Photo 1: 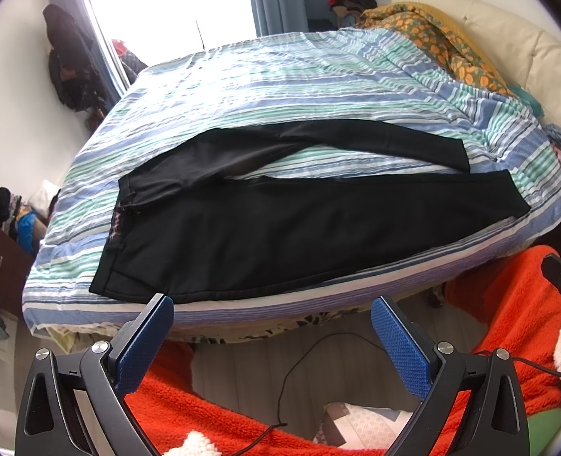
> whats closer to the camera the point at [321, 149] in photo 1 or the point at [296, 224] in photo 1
The point at [296, 224] in photo 1
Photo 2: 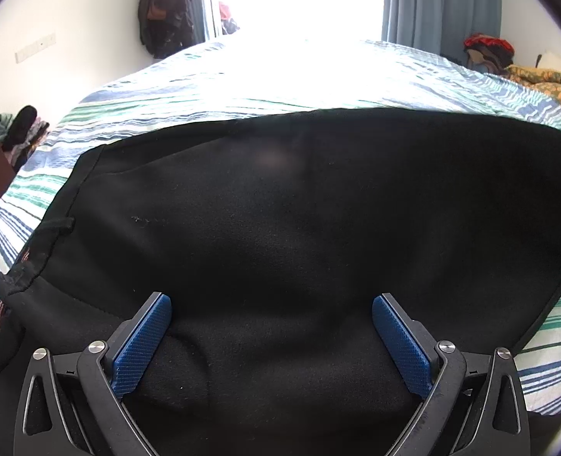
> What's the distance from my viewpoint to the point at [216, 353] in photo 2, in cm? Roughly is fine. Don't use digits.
Nine centimetres
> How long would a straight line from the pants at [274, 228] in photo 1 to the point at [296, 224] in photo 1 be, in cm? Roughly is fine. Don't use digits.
Three centimetres
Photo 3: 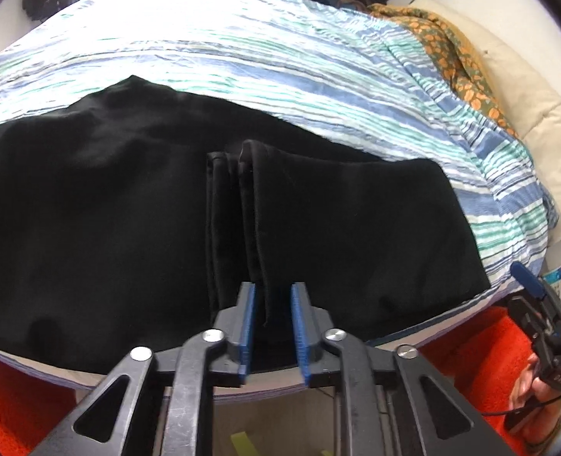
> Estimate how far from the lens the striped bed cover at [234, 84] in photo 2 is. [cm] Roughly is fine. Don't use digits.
Twenty-seven centimetres
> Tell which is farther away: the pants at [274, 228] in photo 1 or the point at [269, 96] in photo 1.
The point at [269, 96] in photo 1
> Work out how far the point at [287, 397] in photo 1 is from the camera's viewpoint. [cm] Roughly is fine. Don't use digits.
Fifty-seven centimetres
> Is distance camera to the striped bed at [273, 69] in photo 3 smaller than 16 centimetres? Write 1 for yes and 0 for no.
0
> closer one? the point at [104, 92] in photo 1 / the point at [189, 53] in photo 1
The point at [189, 53] in photo 1
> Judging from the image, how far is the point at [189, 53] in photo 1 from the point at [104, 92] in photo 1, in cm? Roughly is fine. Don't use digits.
One hundred twenty-seven centimetres
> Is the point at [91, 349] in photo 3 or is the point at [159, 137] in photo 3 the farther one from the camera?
The point at [159, 137] in photo 3
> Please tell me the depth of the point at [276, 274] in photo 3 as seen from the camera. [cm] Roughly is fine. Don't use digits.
Thirteen centimetres
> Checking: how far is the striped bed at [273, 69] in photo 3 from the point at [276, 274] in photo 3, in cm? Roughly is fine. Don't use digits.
Thirty-three centimetres
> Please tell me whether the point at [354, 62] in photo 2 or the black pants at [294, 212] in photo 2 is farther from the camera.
The point at [354, 62] in photo 2
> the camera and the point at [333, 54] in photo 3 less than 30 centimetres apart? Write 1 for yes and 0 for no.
0
